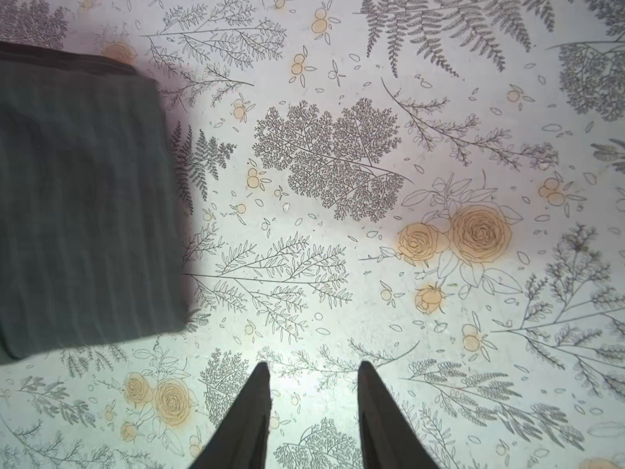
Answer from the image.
The surface at (445, 287) lies at roughly 191 millimeters from the camera.
The photo places the surface at (34, 234) at a depth of 198 millimeters.
Relative to the camera, the surface at (325, 156) sits at a depth of 214 millimeters.
The estimated depth of the surface at (591, 72) from the camera is 172 millimeters.
The distance from the camera to the surface at (569, 101) is 175 millimeters.
